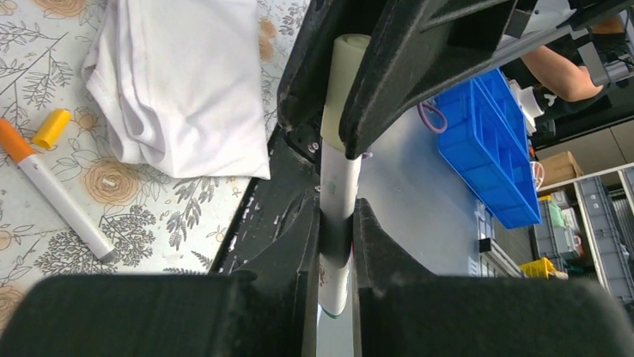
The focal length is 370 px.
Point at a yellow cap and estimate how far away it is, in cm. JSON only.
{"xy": [53, 125], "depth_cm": 27.1}
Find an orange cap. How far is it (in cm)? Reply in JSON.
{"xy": [3, 131], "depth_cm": 25.0}
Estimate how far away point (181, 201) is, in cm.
33.4
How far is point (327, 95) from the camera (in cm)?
10.1
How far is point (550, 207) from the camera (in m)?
3.806
